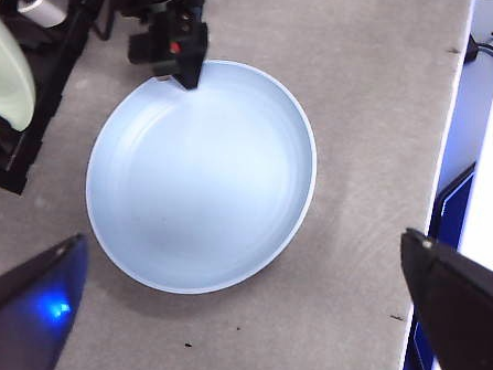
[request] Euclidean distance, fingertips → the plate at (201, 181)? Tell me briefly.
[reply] The plate at (201, 181) lies roughly 30.3cm from the fingertips.
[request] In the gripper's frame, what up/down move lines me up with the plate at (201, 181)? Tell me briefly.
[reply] The gripper should go 10.9cm down.
